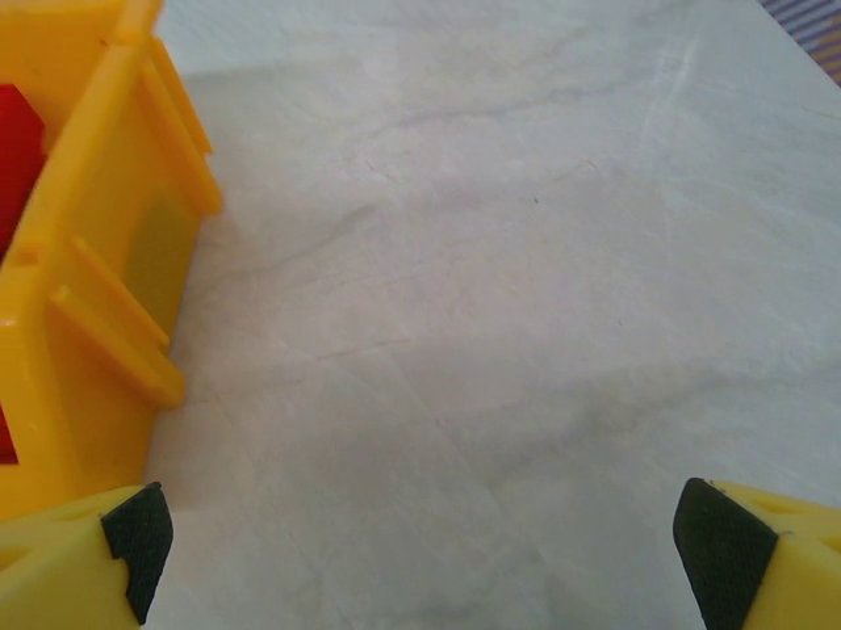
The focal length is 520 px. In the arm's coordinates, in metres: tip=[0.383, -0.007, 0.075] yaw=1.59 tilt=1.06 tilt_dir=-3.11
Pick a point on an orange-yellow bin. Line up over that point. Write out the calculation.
Orange-yellow bin: at (92, 263)
Going straight down, the gripper lands at: (428, 568)
Error right in the picture ≈ -0.081 m
Error up in the picture ≈ 0.062 m
Picture right, in the arm's axes = (cos(yaw), sin(yaw)) = (cos(1.59), sin(1.59)) = (-0.019, 1.000)
Picture up, in the arm's axes = (-sin(yaw), cos(yaw)) = (-1.000, -0.019)
Move = error right * picture right + error up * picture up = -0.081 * (-0.019, 1.000) + 0.062 * (-1.000, -0.019) = (-0.060, -0.082) m
Target = tip + move = (0.383, -0.007) + (-0.060, -0.082) = (0.323, -0.089) m
Distance to move = sqrt((-0.060)^2 + (-0.082)^2) = 0.102 m
Lined up already (within 0.02 m)? 0.102 >= 0.02, so no
